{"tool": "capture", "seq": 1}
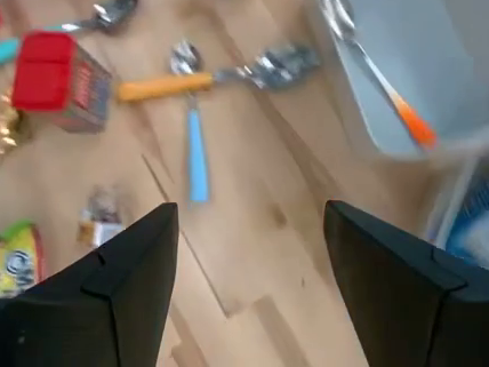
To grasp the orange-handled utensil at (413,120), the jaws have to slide right.
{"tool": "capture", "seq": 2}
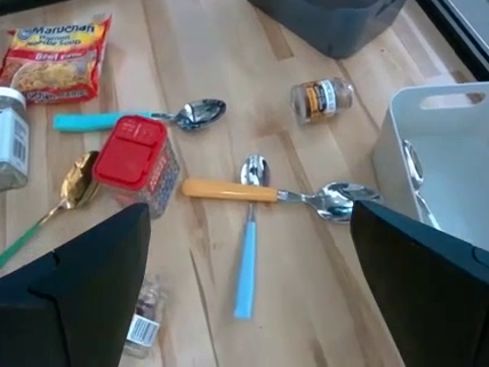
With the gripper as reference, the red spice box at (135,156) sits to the left.
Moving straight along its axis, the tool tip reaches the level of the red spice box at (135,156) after 0.195 metres.
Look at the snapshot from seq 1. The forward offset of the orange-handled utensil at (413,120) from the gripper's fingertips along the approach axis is 0.220 metres.
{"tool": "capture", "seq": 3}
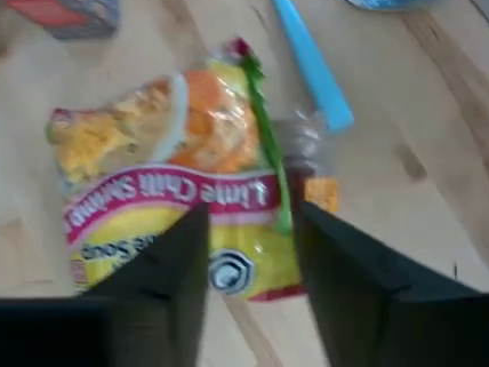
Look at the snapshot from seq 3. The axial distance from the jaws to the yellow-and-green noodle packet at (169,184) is 0.047 metres.
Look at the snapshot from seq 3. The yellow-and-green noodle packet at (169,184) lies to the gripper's left.
